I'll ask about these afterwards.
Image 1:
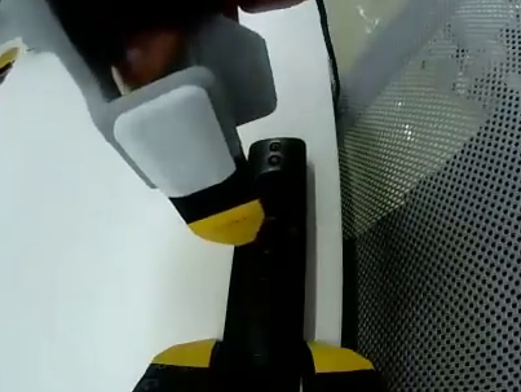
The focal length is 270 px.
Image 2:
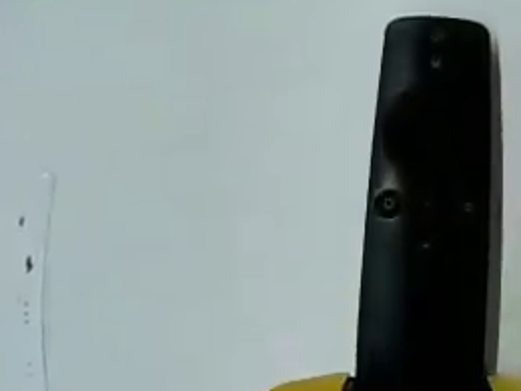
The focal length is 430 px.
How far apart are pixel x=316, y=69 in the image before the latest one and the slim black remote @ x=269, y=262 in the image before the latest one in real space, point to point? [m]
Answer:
0.210m
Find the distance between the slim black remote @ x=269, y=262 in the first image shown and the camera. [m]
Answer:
0.124m
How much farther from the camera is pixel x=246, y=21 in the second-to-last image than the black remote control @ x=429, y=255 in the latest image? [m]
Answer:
0.222m
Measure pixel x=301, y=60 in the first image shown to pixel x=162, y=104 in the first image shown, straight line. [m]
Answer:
0.257m
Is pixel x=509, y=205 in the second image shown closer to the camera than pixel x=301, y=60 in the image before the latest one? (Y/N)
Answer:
Y
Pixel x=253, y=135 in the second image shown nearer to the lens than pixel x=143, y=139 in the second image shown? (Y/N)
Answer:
Y
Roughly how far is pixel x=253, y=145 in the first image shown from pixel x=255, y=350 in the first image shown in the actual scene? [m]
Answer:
0.110m
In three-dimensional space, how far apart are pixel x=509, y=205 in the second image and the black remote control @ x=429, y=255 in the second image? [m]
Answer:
0.037m
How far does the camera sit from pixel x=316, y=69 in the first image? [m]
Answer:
0.251m
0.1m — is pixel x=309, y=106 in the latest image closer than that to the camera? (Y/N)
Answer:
N
